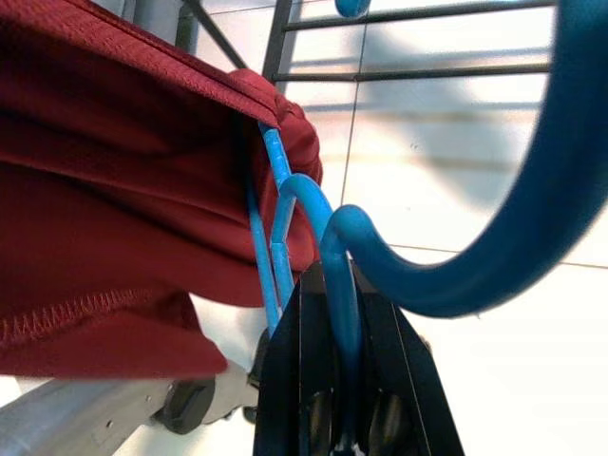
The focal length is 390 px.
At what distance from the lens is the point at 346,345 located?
7.1 cm

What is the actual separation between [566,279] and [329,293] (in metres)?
0.680

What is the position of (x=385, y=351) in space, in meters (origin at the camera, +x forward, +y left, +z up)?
(0.069, -0.015, -0.023)

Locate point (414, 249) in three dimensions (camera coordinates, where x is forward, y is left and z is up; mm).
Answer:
(692, -202, -49)

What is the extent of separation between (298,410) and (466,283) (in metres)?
0.034

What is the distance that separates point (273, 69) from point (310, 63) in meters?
0.145

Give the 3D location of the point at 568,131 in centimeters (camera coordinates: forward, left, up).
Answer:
(5.0, -3.5, 1.2)

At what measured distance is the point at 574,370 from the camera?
22.74 inches

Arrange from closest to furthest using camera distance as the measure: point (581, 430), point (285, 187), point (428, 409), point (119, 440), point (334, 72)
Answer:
1. point (428, 409)
2. point (285, 187)
3. point (119, 440)
4. point (581, 430)
5. point (334, 72)

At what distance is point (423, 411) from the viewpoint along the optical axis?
6.2 centimetres

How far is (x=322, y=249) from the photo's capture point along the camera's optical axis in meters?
0.074

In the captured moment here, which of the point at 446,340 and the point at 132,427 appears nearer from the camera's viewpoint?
the point at 132,427

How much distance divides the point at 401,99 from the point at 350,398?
768mm

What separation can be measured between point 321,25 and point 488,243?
2.754 ft

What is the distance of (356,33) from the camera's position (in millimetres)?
823

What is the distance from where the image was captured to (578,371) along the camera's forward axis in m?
0.576

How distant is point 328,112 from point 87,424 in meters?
0.682

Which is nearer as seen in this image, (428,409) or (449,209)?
(428,409)

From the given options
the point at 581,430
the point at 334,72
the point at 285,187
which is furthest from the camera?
the point at 334,72

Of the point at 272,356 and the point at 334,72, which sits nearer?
the point at 272,356

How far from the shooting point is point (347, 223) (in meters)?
0.067

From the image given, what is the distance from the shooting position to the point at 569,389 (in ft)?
1.885

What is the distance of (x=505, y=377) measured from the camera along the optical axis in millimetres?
603
